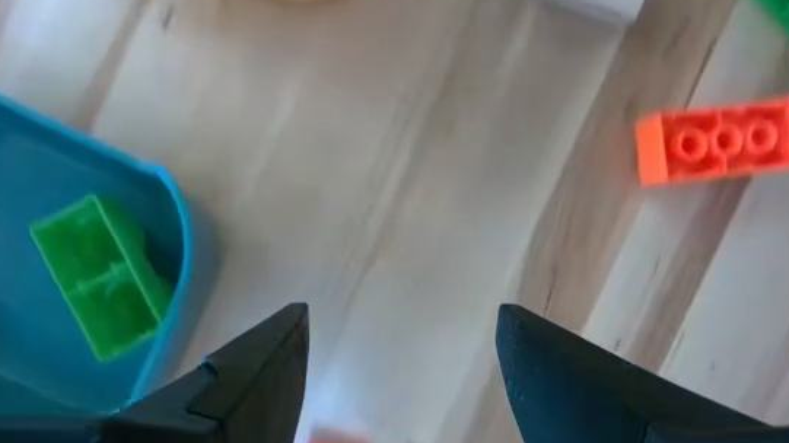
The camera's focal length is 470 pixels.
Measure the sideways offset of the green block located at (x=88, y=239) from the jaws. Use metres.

0.132 m left, roughly.

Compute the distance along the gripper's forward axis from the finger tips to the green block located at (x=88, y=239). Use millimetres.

Approx. 95 mm.

